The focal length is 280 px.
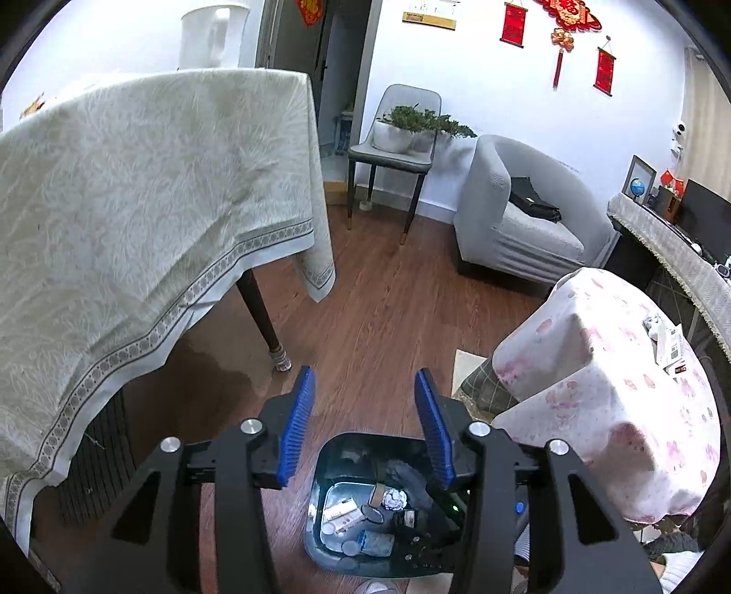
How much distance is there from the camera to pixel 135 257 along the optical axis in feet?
0.614

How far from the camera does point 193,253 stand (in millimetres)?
265

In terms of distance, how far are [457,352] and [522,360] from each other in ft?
1.816

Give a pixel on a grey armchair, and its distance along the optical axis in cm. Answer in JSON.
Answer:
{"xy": [516, 210], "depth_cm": 111.9}

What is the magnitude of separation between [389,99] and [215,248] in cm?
152.0

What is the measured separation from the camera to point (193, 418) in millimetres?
607

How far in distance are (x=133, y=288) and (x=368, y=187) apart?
5.483 ft

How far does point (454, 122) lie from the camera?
119.2cm

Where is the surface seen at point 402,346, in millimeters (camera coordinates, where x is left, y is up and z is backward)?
(-129, -141, -912)

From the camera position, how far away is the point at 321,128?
248.8 cm

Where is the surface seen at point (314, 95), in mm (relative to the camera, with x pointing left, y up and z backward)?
(471, 1977, -2103)

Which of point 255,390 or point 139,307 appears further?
point 255,390

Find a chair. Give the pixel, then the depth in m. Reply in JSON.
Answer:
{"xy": [393, 151], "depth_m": 1.264}

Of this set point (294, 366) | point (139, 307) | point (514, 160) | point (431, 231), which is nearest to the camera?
point (139, 307)

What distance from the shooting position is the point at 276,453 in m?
0.071

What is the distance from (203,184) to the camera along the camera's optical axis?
24.5cm

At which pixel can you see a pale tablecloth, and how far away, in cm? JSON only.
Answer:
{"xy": [136, 206], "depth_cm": 17.2}

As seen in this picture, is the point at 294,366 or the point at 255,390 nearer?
the point at 255,390

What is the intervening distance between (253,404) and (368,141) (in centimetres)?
139.8

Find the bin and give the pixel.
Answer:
(328,462)

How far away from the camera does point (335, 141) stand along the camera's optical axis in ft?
9.385
